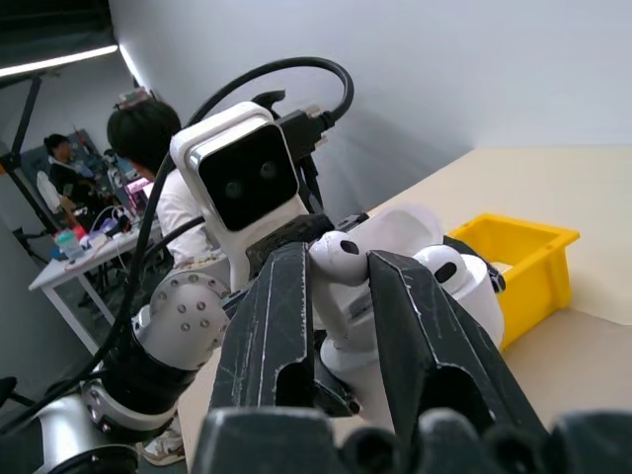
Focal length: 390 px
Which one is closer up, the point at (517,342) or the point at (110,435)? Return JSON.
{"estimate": "point at (110,435)"}
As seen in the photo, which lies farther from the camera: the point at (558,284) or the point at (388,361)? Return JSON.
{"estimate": "point at (558,284)"}
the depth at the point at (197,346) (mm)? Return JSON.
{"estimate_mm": 249}
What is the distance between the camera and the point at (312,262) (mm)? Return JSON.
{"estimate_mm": 102}
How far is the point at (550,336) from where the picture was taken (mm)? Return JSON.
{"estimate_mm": 342}
